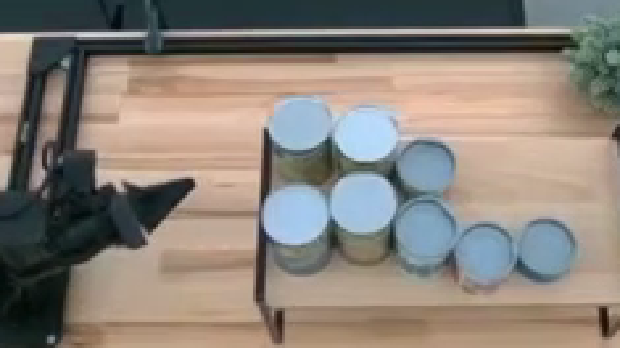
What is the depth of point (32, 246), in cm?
81.1
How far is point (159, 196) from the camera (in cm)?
92.0
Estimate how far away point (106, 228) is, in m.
0.887
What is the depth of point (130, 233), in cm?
83.4
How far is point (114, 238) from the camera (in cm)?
89.5
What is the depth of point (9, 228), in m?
0.790
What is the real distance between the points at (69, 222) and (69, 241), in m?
0.019
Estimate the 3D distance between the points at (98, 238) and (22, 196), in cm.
10.4
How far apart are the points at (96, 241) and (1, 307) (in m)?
0.138
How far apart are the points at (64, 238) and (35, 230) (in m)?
0.077
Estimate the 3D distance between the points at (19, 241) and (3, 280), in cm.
13.6
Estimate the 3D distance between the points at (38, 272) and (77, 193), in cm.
9.1
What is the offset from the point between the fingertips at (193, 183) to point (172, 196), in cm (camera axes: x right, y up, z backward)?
-1.9, -1.4, 2.1
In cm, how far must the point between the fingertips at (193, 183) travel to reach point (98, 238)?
12.1
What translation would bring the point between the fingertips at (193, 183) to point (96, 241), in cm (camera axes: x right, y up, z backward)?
-8.9, -6.0, 6.3
